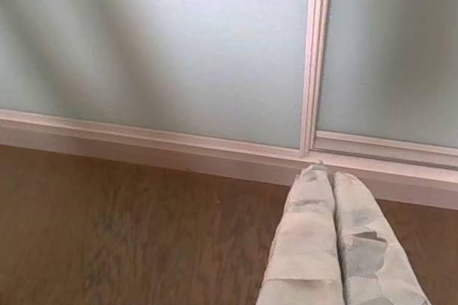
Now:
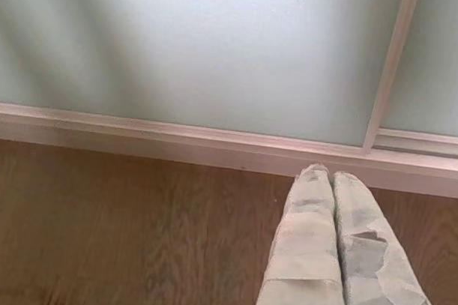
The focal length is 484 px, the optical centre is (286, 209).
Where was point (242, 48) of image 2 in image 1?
[166, 49]
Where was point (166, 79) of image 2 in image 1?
[100, 80]
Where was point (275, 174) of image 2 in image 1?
[219, 175]
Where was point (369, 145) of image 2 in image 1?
[306, 147]
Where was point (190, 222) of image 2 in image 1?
[132, 222]
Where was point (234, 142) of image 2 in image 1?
[175, 143]
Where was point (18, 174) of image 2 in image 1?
out of view
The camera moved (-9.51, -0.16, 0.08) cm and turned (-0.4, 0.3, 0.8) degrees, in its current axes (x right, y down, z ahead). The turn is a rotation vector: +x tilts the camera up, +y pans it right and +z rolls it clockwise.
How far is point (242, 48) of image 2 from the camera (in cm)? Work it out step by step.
Match in image 1: (166, 49)
Lens distortion: small
Corrected for the turn = (166, 49) rotated by (0.4, -0.3, -0.8) degrees = (161, 47)
Shift in x = 161 − 242 = -81 px
Pixels from centre = 161 − 286 = -125 px
Depth = (focal length × move right − pixels from centre × move ahead) / shift = (484 × (-9.51) − (-125) × 0.08) / (-81) = (-4602.84 − (-10)) / (-81) = -4592.84 / (-81) = 56.7 cm
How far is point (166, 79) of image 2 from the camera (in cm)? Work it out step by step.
Match in image 1: (100, 80)
Lens distortion: small
Corrected for the turn = (100, 80) rotated by (0.4, -0.3, -0.8) degrees = (95, 79)
Shift in x = 95 − 166 = -71 px
Pixels from centre = 95 − 286 = -191 px
Depth = (focal length × move right − pixels from centre × move ahead) / shift = (484 × (-9.51) − (-191) × 0.08) / (-71) = (-4602.84 − (-15.28)) / (-71) = -4587.56 / (-71) = 64.6 cm
